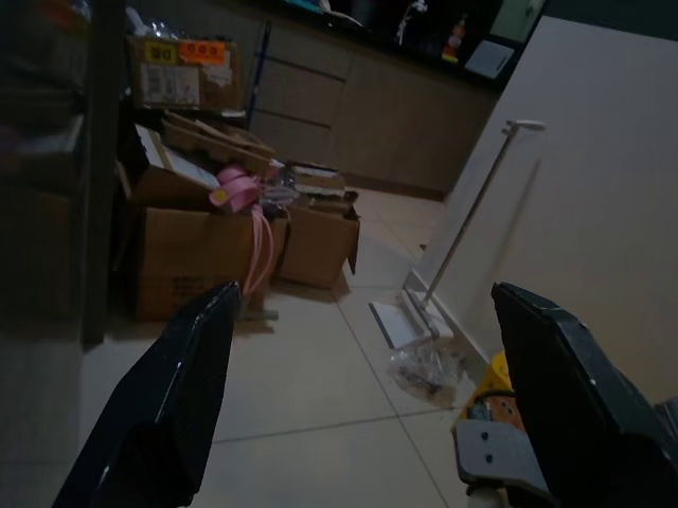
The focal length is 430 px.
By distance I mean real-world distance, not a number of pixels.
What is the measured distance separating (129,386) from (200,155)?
1.104 meters

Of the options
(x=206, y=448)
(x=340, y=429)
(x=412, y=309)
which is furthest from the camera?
(x=412, y=309)

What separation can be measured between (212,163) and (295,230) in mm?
305

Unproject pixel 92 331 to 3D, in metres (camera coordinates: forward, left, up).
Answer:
(0.922, 0.532, -0.165)

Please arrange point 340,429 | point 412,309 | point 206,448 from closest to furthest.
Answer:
point 206,448
point 340,429
point 412,309

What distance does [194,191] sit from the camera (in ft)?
3.303

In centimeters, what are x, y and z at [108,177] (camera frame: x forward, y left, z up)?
(79.0, 42.6, 14.7)

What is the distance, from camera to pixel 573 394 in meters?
0.076

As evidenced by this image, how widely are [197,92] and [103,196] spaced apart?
1.534 ft

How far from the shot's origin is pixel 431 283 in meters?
1.418

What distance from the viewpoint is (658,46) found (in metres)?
0.826

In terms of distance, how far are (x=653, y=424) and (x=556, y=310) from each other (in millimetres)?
27

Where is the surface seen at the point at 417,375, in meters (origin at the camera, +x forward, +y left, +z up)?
(1.191, -0.227, -0.334)

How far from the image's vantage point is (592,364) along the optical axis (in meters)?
0.074

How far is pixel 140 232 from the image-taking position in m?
0.992

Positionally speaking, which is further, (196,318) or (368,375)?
(368,375)

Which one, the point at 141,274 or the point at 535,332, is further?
the point at 141,274

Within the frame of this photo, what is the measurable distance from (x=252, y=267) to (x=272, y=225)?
0.406 ft

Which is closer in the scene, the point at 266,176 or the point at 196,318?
the point at 196,318

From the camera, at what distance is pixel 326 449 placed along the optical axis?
3.062ft

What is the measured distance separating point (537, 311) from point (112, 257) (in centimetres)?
116.6

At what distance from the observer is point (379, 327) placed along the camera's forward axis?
137.4 centimetres

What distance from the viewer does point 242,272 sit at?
3.818 feet
